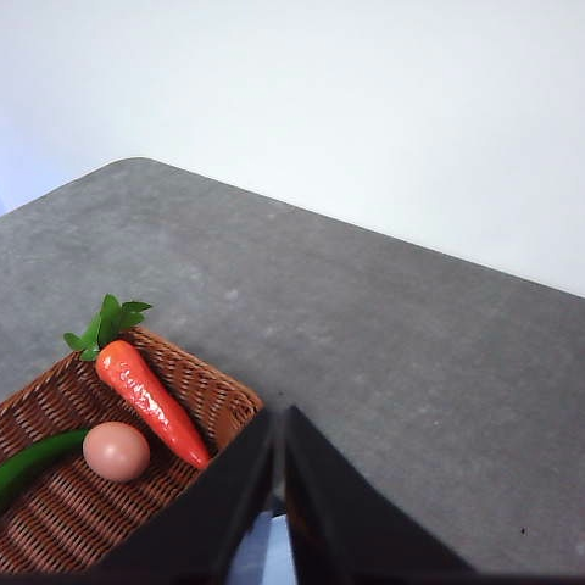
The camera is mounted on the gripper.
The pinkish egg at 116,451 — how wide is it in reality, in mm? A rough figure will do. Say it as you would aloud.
Fifty-one millimetres.
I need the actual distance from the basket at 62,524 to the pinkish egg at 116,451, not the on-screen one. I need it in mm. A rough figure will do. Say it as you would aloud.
Sixty-six millimetres.
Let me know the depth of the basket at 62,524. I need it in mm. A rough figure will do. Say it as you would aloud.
Four hundred twenty-three millimetres.
